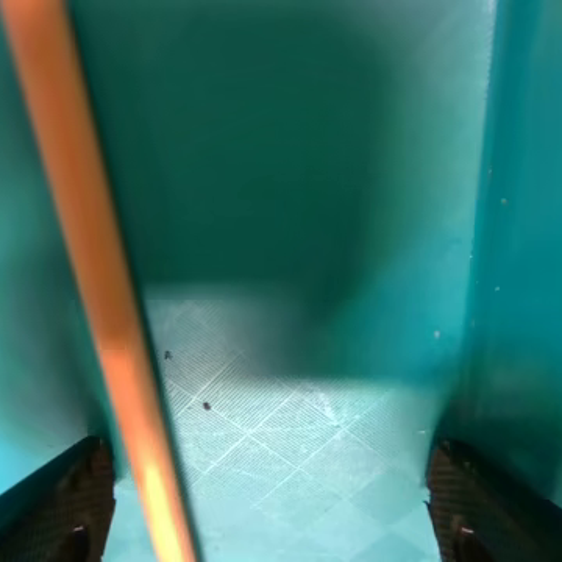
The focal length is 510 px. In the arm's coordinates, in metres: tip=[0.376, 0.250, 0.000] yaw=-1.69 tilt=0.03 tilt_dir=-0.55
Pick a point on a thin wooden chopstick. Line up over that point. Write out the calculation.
Thin wooden chopstick: at (36, 22)
Going straight down, the gripper lands at: (269, 452)
Error right in the picture ~ -0.033 m
Error up in the picture ~ 0.075 m
Picture right, in the arm's axes = (cos(yaw), sin(yaw)) = (cos(-1.69), sin(-1.69)) = (-0.119, -0.993)
Picture up, in the arm's axes = (-sin(yaw), cos(yaw)) = (0.993, -0.119)
Move = error right * picture right + error up * picture up = -0.033 * (-0.119, -0.993) + 0.075 * (0.993, -0.119) = (0.078, 0.024) m
Target = tip + move = (0.376, 0.250) + (0.078, 0.024) = (0.454, 0.274) m
Distance to move = sqrt(0.078**2 + 0.024**2) = 0.082 m
Lined up to begin with (within 0.02 m)? 0.082 >= 0.02, so no
